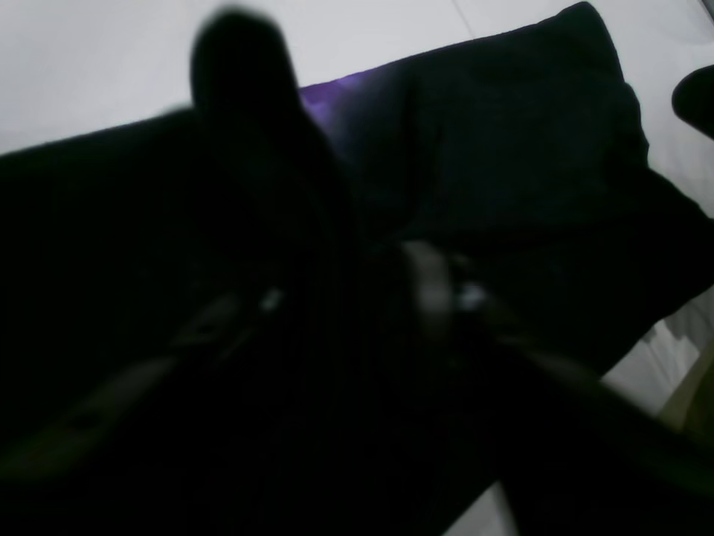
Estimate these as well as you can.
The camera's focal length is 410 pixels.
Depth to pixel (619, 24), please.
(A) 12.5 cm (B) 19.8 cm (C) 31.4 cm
(C)
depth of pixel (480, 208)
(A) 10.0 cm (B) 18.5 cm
(B)
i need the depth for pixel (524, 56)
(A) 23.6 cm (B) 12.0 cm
(A)
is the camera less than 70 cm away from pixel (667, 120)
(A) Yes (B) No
(A)
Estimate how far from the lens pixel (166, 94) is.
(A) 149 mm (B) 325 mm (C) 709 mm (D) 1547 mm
(A)
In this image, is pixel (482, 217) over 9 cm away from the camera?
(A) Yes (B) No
(A)
